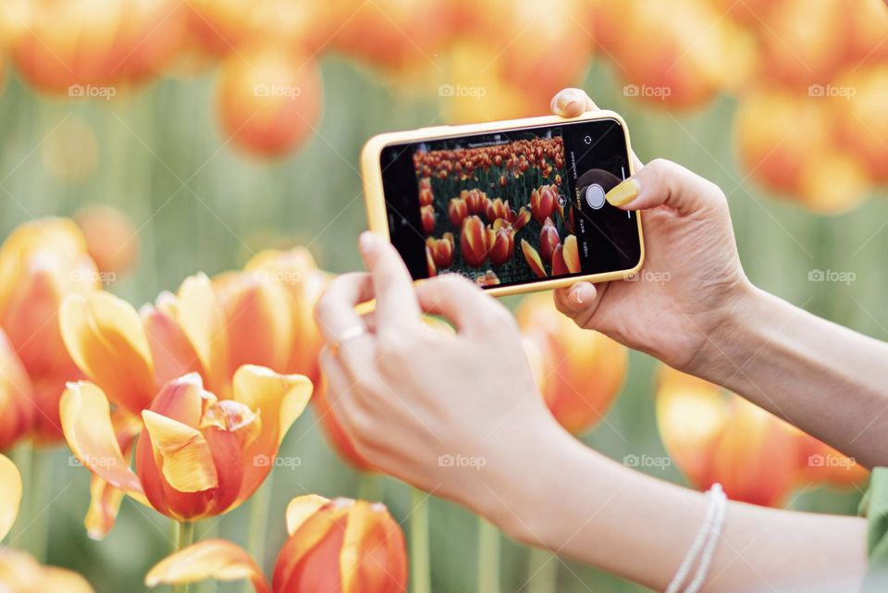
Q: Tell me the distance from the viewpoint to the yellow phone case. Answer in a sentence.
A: The yellow phone case appears at a camera distance of 66.7 centimetres.
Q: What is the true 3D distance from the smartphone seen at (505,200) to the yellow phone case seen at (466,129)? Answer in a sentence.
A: The distance separating the smartphone seen at (505,200) and the yellow phone case seen at (466,129) is roughly 4.1 centimetres.
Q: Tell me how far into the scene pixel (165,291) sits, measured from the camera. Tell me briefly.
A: Pixel (165,291) has a depth from the camera of 75.0 centimetres.
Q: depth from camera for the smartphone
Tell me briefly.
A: The smartphone appears at a camera distance of 67.6 centimetres.
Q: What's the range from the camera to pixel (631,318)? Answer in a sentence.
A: From where the picture was taken, pixel (631,318) is about 72.1 centimetres away.
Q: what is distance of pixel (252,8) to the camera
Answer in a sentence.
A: Seen from the camera, pixel (252,8) lies at a depth of 74.5 centimetres.
